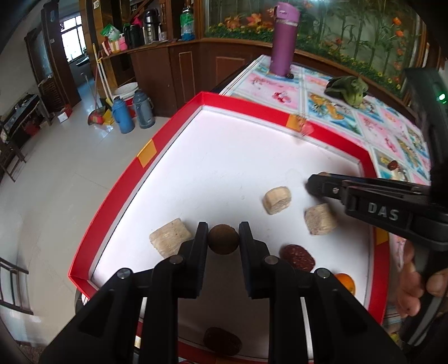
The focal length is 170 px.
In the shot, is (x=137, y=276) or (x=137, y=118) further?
(x=137, y=118)

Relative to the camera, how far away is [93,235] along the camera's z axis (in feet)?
0.333

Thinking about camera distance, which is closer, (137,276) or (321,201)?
(137,276)

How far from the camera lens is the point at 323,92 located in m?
0.332

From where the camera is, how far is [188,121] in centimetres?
20.0

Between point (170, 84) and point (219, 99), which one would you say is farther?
point (170, 84)

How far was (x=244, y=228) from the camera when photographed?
108mm

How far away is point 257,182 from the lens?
160 millimetres

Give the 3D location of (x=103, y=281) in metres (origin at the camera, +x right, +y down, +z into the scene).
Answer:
(-0.096, 0.078, 0.098)

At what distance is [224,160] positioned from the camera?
0.566ft

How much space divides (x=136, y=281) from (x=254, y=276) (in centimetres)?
5.5

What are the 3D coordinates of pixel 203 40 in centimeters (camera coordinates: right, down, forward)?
(-13.0, -102.9, 90.8)

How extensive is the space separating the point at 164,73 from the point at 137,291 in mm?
1433

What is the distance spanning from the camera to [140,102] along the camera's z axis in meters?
1.180

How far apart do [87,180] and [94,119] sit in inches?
35.41

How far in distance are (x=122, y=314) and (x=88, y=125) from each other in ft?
7.445

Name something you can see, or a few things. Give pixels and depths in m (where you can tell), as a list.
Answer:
- orange fruit (345,283)
- tan chunk (169,237): 0.104 m
- red-rimmed white tray (178,131): 0.187 m
- round brown fruit (223,243): 0.105 m

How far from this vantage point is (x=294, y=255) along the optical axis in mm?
109
